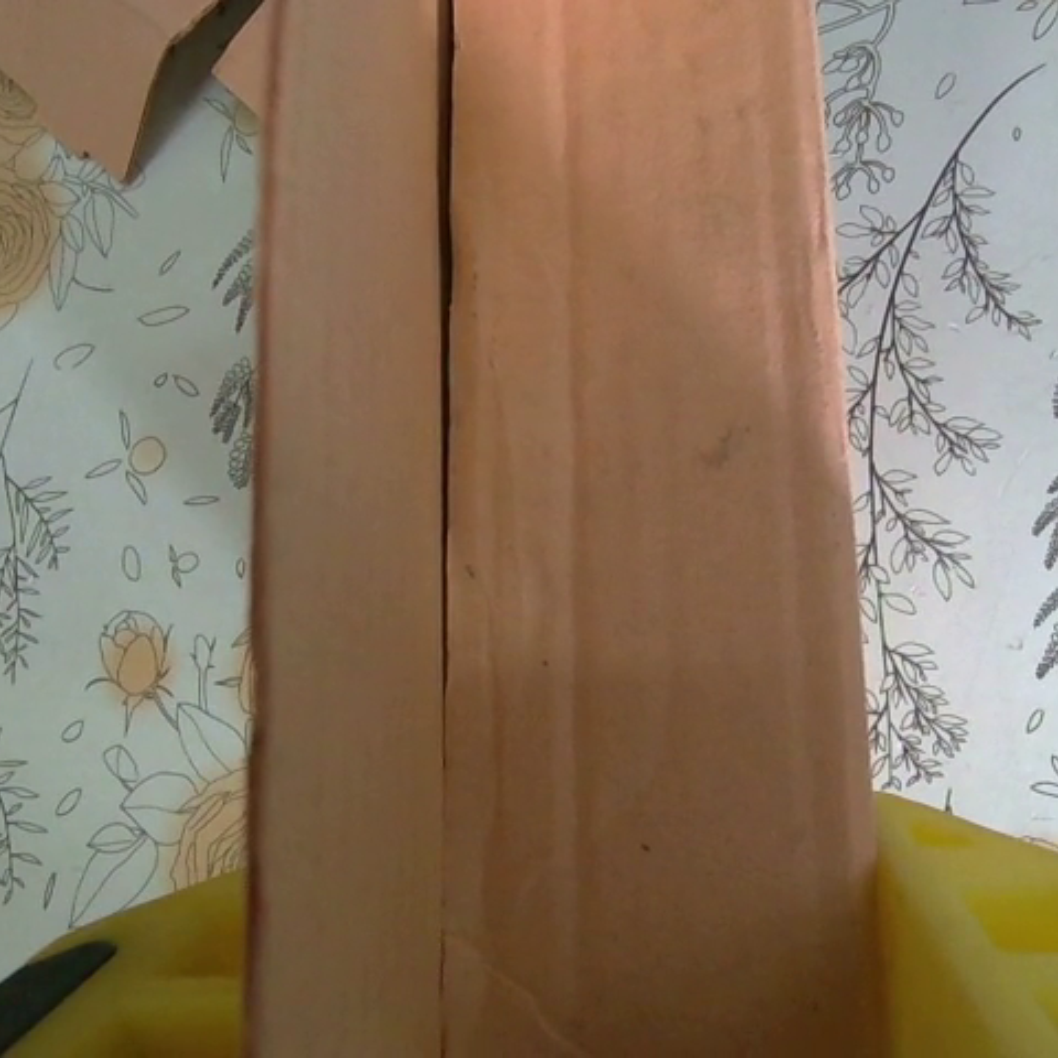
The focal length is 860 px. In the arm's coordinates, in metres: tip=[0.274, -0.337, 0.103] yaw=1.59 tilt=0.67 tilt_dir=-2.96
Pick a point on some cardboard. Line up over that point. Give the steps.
Cardboard: at (657, 787)
Where the gripper would land: (654, 844)
Offset right in the image ≈ 0.004 m
Offset up in the image ≈ 0.008 m
Image right, in the arm's axes = (cos(yaw), sin(yaw)) = (cos(1.59), sin(1.59)) = (-0.019, 1.000)
Image up, in the arm's axes = (-sin(yaw), cos(yaw)) = (-1.000, -0.019)
Move = offset right · image right + offset up · image up = 0.004 · (-0.019, 1.000) + 0.008 · (-1.000, -0.019) = (-0.008, 0.004) m
New position = tip + move = (0.274, -0.337) + (-0.008, 0.004) = (0.266, -0.333) m
Distance to move = √((-0.008)² + 0.004²) = 0.009 m
Lined up before moving (within 0.02 m)? 0.009 < 0.02, so yes
